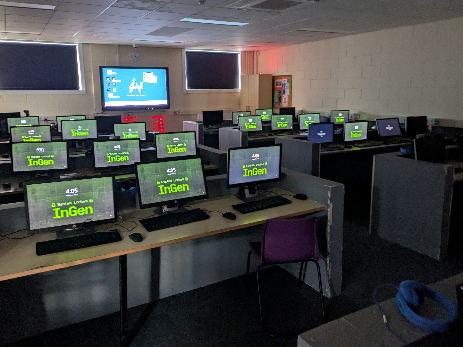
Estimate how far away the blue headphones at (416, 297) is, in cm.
119.9
